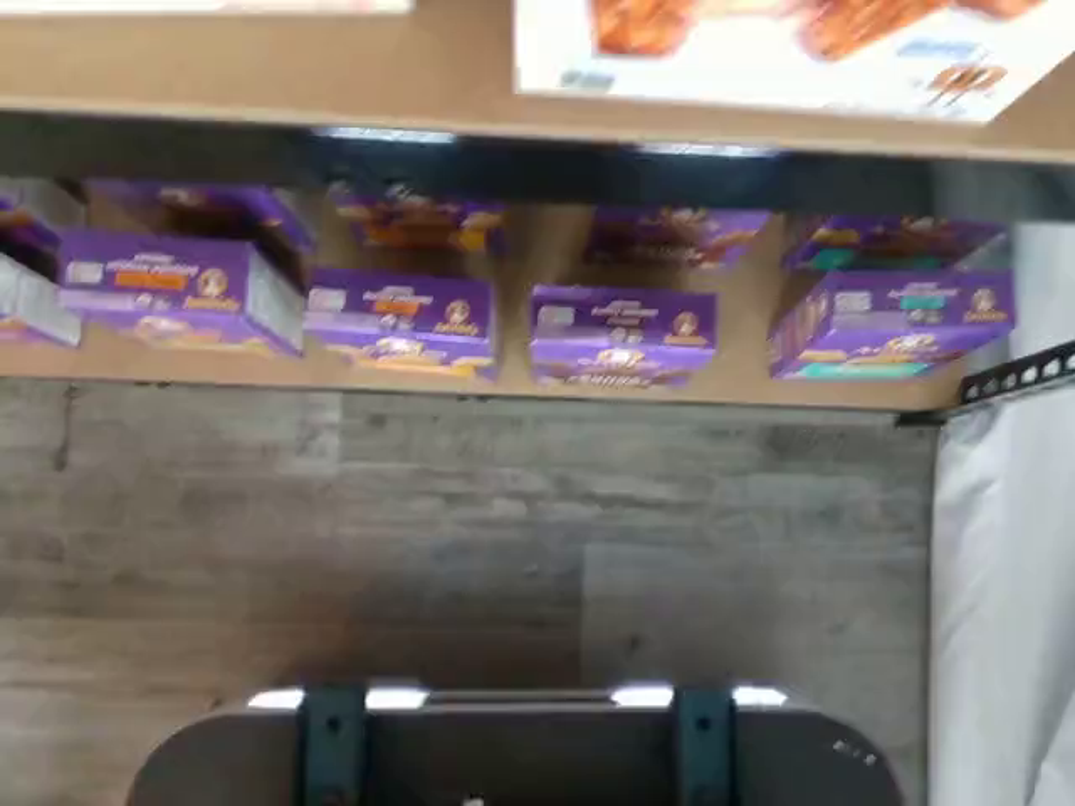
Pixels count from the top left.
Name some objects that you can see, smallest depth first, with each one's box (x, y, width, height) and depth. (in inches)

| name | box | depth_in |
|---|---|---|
| white food box | [514, 0, 561, 124] | 10.5 |
| purple box | [60, 230, 244, 124] | 29.9 |
| purple box | [304, 269, 192, 109] | 30.0 |
| purple box | [531, 285, 186, 103] | 30.1 |
| purple box | [769, 270, 246, 109] | 30.3 |
| black perforated metal bracket | [949, 341, 126, 74] | 32.0 |
| purple box | [87, 180, 229, 80] | 33.6 |
| purple box | [0, 178, 84, 77] | 33.7 |
| purple box | [0, 254, 82, 92] | 33.7 |
| purple box | [585, 208, 184, 61] | 34.6 |
| purple box | [333, 188, 171, 66] | 34.6 |
| purple box | [784, 215, 227, 55] | 34.8 |
| white curtain | [929, 225, 146, 581] | 38.6 |

